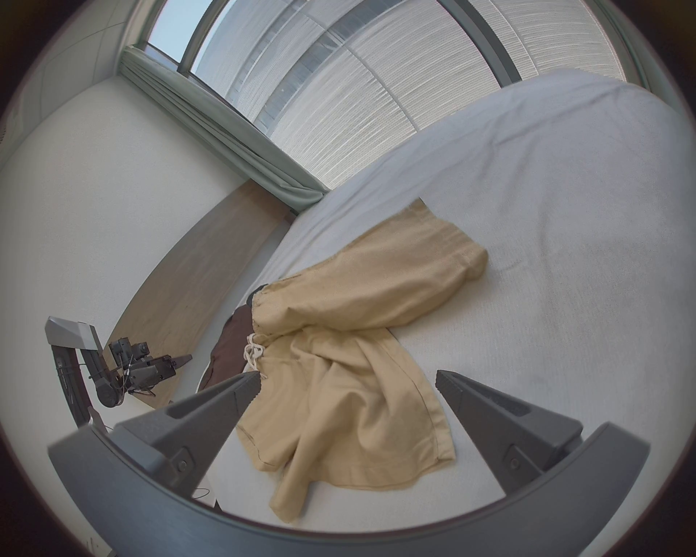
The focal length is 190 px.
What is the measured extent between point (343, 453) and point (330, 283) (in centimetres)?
26.3

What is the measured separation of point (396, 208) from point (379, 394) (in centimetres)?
36.5

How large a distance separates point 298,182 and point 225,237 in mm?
596

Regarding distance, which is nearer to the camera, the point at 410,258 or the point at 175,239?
the point at 410,258

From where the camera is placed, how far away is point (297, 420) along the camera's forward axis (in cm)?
21.3

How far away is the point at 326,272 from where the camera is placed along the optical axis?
38.4 cm

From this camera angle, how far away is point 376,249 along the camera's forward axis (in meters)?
0.313

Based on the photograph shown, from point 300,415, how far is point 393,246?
0.912 ft

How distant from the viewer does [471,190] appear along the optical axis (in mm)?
253

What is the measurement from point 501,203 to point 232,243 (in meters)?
1.213

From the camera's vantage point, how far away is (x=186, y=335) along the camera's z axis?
2.347ft

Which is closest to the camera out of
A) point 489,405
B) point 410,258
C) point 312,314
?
point 489,405

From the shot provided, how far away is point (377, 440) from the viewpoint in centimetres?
12.7

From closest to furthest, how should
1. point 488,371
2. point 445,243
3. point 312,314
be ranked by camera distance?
point 488,371 < point 445,243 < point 312,314

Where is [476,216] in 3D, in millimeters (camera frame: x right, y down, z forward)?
(175, -86, 217)

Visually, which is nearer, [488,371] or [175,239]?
[488,371]

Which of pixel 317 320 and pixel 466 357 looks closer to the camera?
pixel 466 357

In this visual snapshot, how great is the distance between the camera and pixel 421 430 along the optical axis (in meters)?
0.119

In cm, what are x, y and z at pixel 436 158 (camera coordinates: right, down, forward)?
(23.9, -32.5, 42.4)

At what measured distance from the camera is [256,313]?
41.2cm

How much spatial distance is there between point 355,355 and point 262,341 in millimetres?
269

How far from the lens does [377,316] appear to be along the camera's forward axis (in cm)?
20.5

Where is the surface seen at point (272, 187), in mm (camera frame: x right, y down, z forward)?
(-509, -621, 1139)
